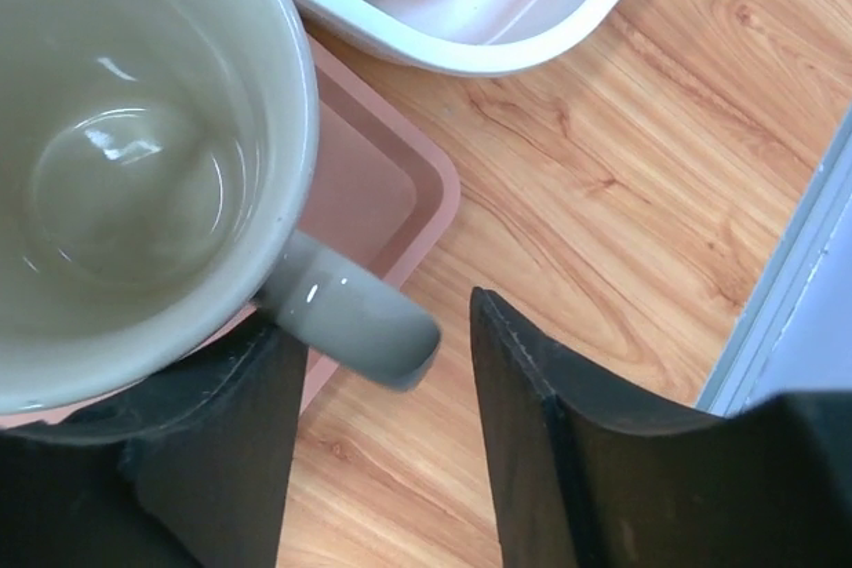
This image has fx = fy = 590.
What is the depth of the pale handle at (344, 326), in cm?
11.0
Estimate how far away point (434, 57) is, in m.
0.18
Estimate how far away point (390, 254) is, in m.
0.23
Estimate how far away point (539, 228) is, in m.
0.28
